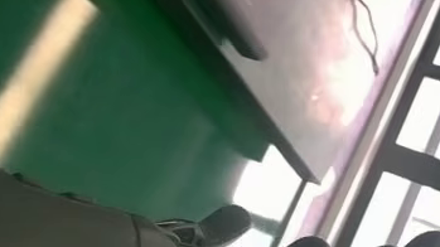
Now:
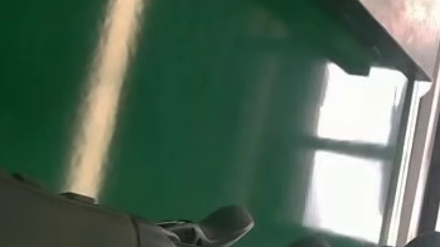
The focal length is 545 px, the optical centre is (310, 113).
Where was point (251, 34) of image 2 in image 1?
[124, 96]
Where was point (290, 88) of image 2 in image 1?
[158, 160]
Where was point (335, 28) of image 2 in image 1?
[229, 109]
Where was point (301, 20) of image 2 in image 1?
[190, 94]
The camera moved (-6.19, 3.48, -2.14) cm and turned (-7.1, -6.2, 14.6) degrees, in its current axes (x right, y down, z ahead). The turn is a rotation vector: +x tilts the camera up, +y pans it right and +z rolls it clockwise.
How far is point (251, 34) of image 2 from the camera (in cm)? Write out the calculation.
Match in image 1: (124, 96)
Lens distortion: small
Without the rotation = (124, 96) rotated by (7.1, 6.2, -14.6) degrees = (179, 69)
Disparity in x = 179 - 251 = -72 px
Pixels from centre = 179 - 310 = -131 px
Depth = (focal length · move right - pixels from centre · move ahead) / disparity = (545 · (-6.19) - (-131) · (-2.14)) / (-72) = (-3373.55 - 280.34) / (-72) = -3653.89 / (-72) = 50.7 cm
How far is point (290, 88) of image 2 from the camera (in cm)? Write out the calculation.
Match in image 1: (158, 160)
Lens distortion: small
Without the rotation = (158, 160) rotated by (7.1, 6.2, -14.6) degrees = (228, 121)
Disparity in x = 228 - 290 = -62 px
Pixels from centre = 228 - 310 = -82 px
Depth = (focal length · move right - pixels from centre · move ahead) / disparity = (545 · (-6.19) - (-82) · (-2.14)) / (-62) = (-3373.55 - 175.48) / (-62) = -3549.03 / (-62) = 57.2 cm
